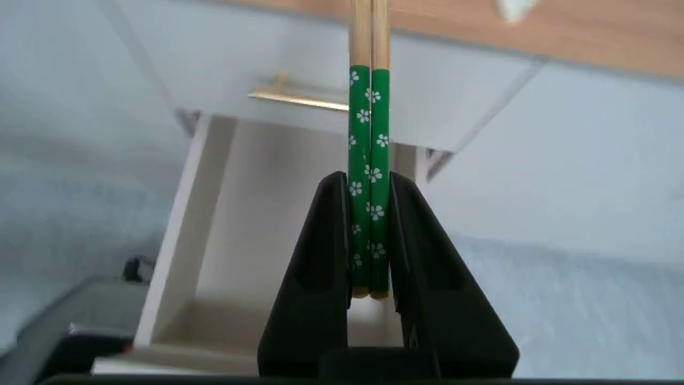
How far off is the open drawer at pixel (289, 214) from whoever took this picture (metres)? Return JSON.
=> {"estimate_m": 0.663}
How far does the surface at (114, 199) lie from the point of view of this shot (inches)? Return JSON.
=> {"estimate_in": 38.4}
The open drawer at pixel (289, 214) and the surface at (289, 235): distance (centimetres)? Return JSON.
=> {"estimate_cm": 4.2}
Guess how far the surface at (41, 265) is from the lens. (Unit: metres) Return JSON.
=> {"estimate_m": 0.910}
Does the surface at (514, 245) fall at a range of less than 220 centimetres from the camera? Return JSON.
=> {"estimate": true}
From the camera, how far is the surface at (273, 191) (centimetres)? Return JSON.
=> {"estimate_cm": 66.8}
